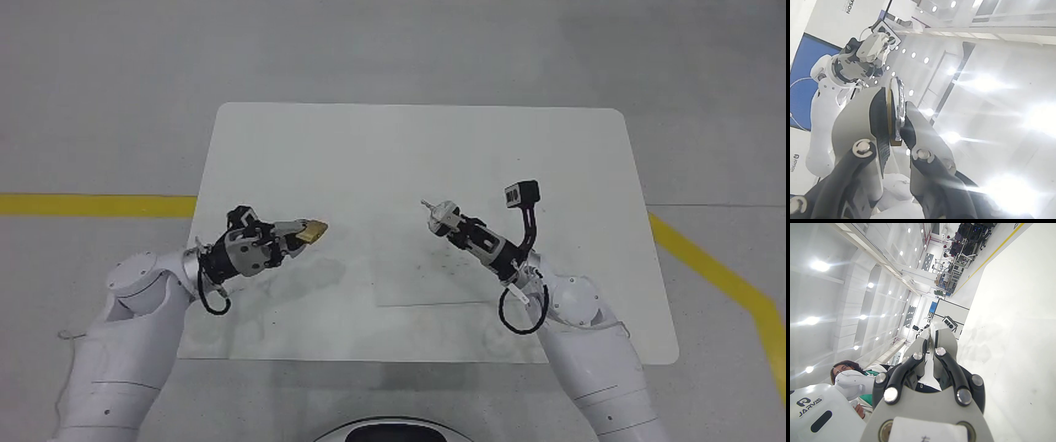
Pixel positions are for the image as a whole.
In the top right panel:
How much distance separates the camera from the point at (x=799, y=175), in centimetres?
362.2 centimetres
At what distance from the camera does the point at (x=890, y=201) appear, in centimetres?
66.3 centimetres
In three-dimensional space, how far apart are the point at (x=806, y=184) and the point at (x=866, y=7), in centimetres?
354.0 centimetres
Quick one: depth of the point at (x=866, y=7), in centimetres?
277.6 centimetres
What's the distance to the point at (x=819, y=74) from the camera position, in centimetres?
44.7 centimetres
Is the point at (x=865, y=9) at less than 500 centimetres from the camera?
Yep
